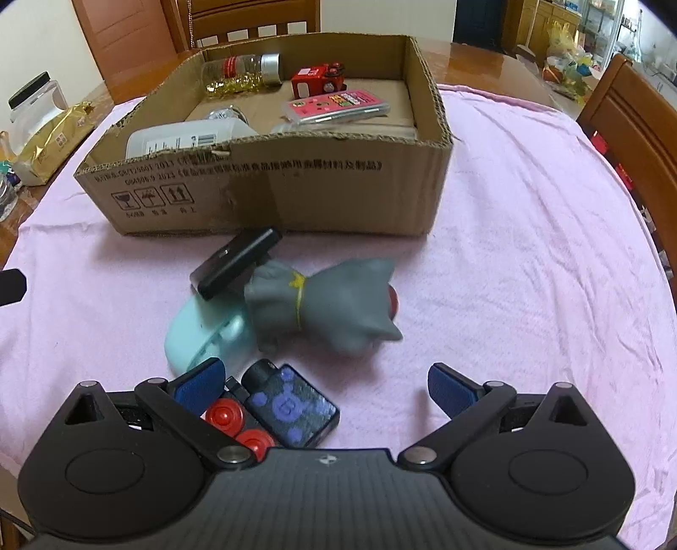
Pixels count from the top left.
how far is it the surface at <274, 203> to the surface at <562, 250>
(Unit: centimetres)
Close to 21.0 centimetres.
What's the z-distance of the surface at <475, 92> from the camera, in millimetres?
Estimated at 303 millimetres.
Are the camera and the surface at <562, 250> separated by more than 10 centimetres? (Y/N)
Y
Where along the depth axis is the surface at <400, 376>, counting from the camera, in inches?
6.3 inches from the camera.
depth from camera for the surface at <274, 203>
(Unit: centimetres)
Roughly 18.1 centimetres.
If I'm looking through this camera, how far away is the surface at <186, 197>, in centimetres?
I'd estimate 18.0 centimetres.
